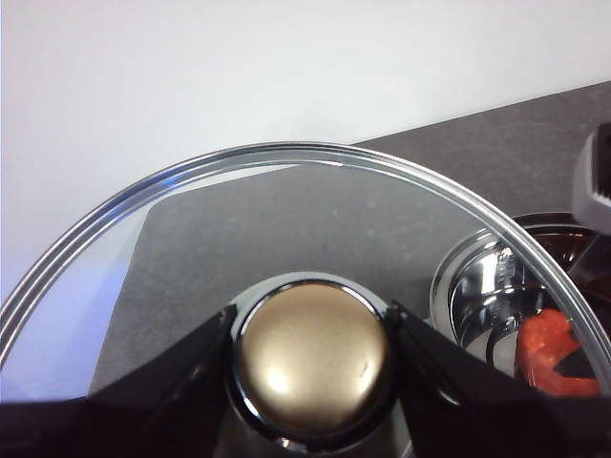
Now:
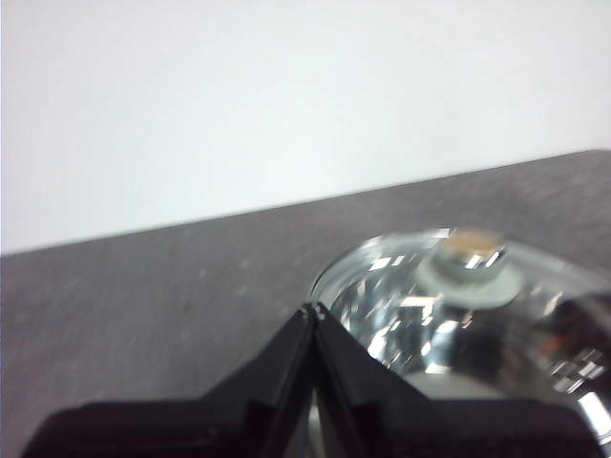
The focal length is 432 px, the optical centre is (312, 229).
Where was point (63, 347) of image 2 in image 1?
[237, 278]
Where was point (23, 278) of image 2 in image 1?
[197, 215]
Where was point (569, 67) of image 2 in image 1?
out of view
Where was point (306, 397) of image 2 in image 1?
on the gripper
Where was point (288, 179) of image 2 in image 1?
[412, 108]
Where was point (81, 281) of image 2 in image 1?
[240, 218]
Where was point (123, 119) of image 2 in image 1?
[258, 72]
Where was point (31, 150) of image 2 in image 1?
[188, 108]
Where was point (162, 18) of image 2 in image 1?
out of view
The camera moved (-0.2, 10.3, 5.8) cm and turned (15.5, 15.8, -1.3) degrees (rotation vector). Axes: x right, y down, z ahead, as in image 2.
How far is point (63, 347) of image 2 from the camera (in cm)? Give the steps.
In image 1: (237, 278)
Lens distortion: small
Corrected for the turn = (237, 278) rotated by (-15.5, -15.8, 1.3) degrees = (90, 412)
Shift in y = 412 - 347 = 65 px
Pixels from centre = 412 - 229 = 183 px
Depth = (focal length · move down - pixels from centre · move ahead) / shift = (432 · 10.3 - 183 · 5.8) / 65 = (4449.6 - 1061.4) / 65 = 3388.2 / 65 = 52.1 cm
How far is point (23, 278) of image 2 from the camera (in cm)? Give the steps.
In image 1: (197, 215)
Lens distortion: small
Corrected for the turn = (197, 215) rotated by (-15.5, -15.8, 1.3) degrees = (48, 336)
Shift in y = 336 - 278 = 58 px
Pixels from centre = 336 - 229 = 107 px
Depth = (focal length · move down - pixels from centre · move ahead) / shift = (432 · 10.3 - 107 · 5.8) / 58 = (4449.6 - 620.6) / 58 = 3829 / 58 = 66.0 cm
